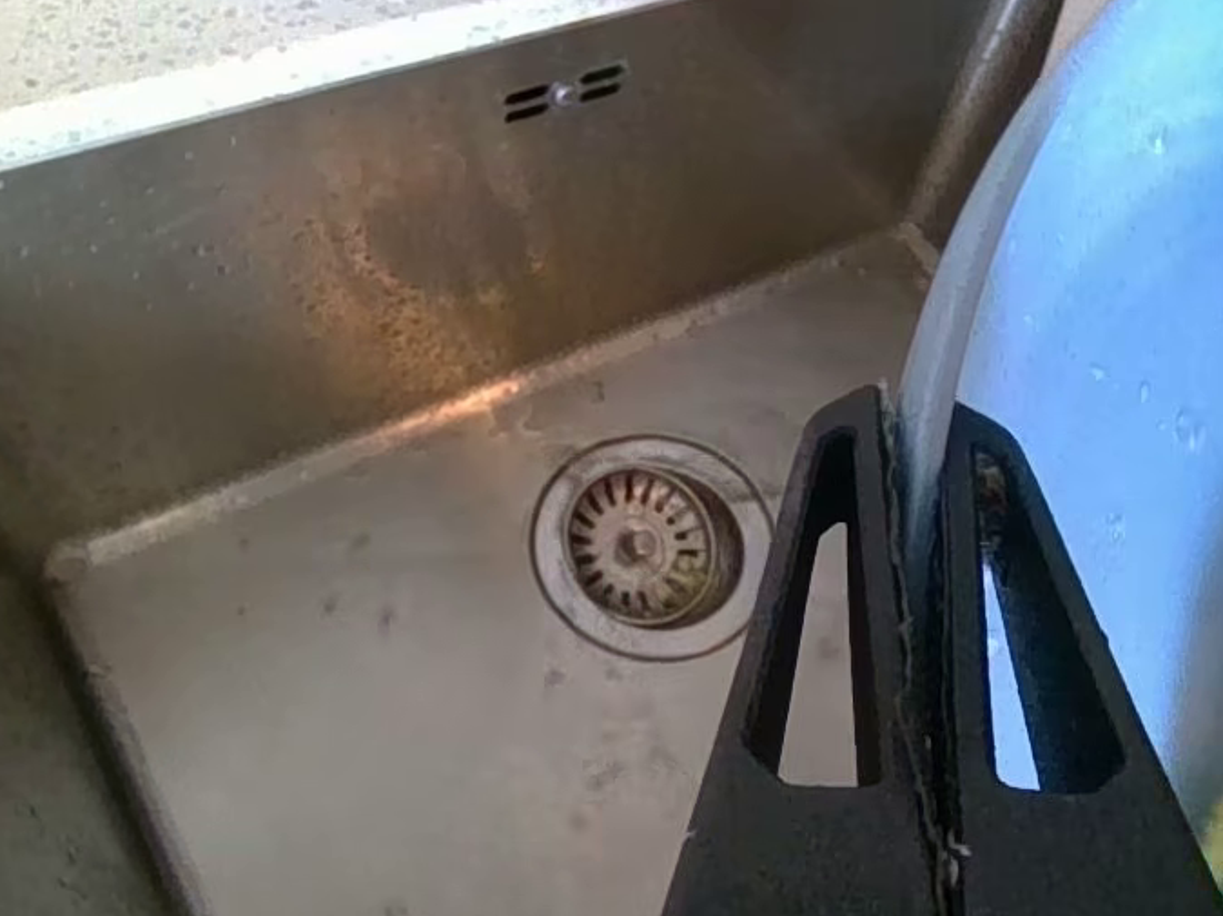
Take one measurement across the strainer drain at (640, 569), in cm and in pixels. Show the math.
Real span ≈ 10.7 cm
Edge pixels: (618, 651), (675, 439)
Apparent span = √((675 - 618)² + (651 - 439)²) = 220 px
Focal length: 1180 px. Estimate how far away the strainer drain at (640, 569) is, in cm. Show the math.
Distance = focal length × real span / apparent span = 1180 × 10.7 / 220 = 57.4 cm
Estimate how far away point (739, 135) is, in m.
0.49
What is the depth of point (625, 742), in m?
0.50
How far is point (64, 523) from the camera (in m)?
0.44
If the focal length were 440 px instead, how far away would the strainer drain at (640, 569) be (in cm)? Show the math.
Distance = focal length × real span / apparent span = 440 × 10.7 / 220 = 21.4 cm
